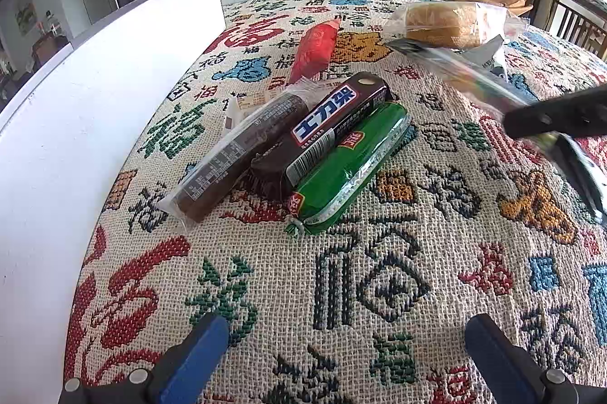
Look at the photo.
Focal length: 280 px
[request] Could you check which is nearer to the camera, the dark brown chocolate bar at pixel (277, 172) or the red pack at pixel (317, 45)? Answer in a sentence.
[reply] The dark brown chocolate bar is the nearer one.
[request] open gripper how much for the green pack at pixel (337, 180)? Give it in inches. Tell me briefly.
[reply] Maybe 1 inch.
